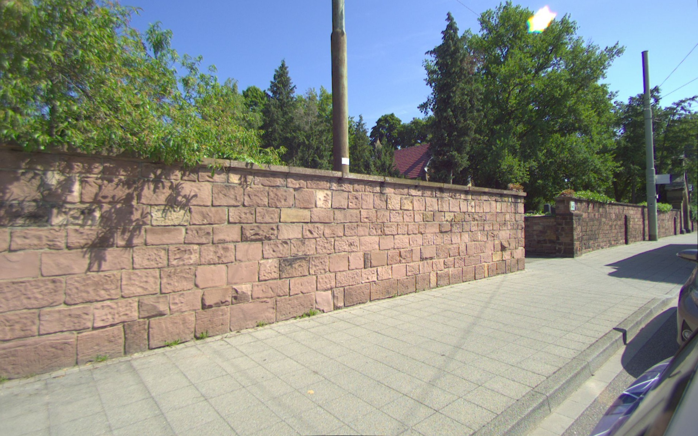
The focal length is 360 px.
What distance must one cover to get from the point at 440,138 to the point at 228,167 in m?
15.5

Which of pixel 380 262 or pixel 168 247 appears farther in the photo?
pixel 380 262

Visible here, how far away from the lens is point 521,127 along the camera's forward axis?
3374 cm

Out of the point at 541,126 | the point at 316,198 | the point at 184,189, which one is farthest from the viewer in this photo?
the point at 541,126

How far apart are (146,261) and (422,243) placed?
4474 millimetres

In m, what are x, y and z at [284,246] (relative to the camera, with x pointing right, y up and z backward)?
(-0.77, -0.41, -4.69)

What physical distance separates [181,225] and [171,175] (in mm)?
518

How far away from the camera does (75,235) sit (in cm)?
327

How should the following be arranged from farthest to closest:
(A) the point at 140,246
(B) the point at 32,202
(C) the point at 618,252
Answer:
(C) the point at 618,252
(A) the point at 140,246
(B) the point at 32,202

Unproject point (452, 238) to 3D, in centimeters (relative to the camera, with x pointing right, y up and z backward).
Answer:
(216, -47, -721)

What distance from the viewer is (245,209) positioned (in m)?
4.34

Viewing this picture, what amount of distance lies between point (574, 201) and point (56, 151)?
14.3 m

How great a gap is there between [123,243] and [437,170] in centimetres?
1633

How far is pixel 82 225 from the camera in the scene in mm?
3310

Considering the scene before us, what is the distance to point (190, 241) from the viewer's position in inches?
154

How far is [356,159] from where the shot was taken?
39.2 meters

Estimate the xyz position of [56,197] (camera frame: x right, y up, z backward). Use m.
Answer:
(-2.54, 0.14, -3.19)

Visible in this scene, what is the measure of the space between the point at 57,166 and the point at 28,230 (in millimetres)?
573

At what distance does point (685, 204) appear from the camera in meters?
29.1

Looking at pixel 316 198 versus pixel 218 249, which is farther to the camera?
pixel 316 198

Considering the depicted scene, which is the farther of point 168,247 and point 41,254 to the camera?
point 168,247

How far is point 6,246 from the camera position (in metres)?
2.96

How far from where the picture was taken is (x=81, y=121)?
3145mm
